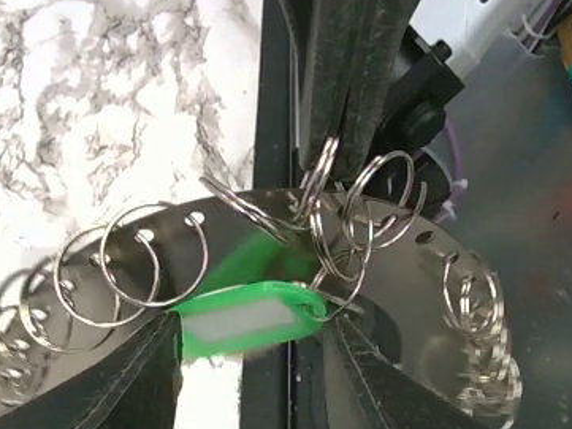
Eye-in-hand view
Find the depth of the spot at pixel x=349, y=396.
About 9.7 cm.
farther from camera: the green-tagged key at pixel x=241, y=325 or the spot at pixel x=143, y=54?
The spot at pixel x=143, y=54.
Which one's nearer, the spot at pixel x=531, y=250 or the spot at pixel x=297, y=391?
The spot at pixel x=297, y=391.
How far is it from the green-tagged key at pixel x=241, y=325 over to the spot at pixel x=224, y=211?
About 3.0 cm.
